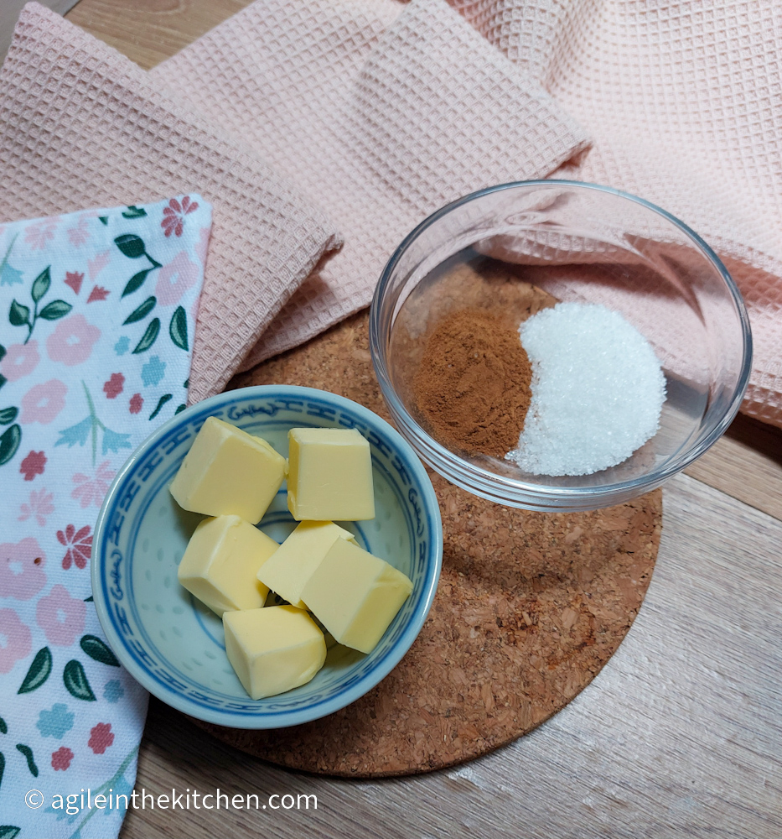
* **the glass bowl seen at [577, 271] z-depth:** 35.7 cm
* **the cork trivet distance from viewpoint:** 31.3 cm
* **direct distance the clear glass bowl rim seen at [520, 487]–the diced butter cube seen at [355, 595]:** 6.6 cm
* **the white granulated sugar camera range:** 32.9 cm
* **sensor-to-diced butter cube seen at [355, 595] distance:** 27.0 cm
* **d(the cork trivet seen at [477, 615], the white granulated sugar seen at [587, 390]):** 8.5 cm
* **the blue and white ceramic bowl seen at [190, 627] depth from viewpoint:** 29.7 cm
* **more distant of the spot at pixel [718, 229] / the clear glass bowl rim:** the spot at pixel [718, 229]
